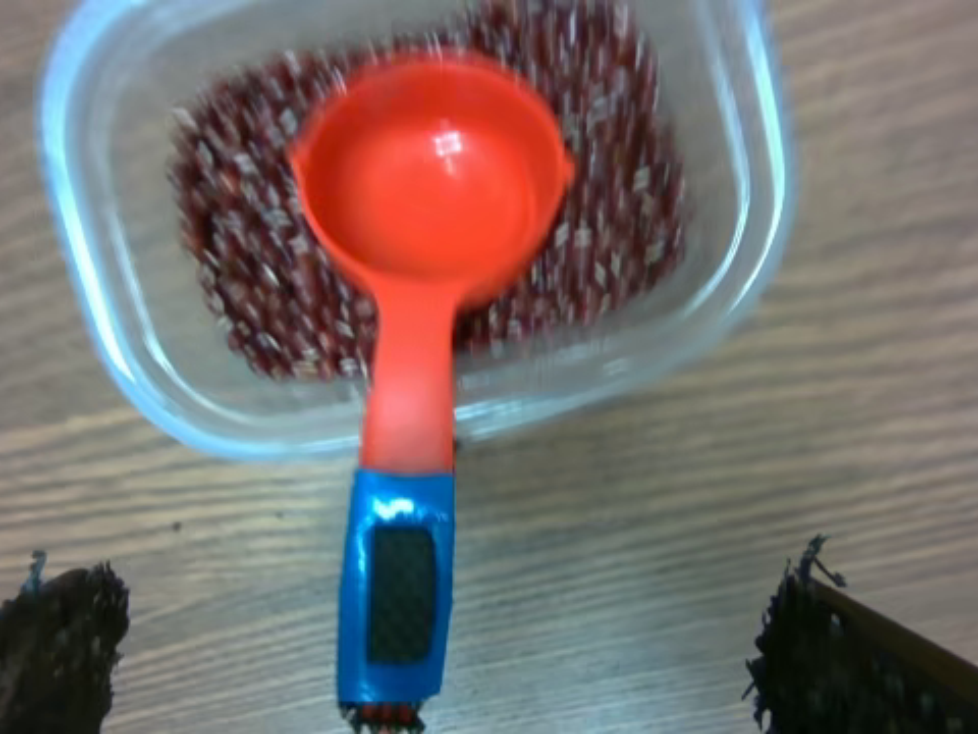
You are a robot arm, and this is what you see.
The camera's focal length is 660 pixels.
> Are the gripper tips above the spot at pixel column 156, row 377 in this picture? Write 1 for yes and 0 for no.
0.
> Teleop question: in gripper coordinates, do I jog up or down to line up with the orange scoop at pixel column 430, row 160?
Go up.
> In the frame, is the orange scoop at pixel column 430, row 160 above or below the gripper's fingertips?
In the frame, the orange scoop at pixel column 430, row 160 is above the gripper's fingertips.
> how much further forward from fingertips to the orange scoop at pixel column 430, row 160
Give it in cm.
Around 11.0 cm to go.
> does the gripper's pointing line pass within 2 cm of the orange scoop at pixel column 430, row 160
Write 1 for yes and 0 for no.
0
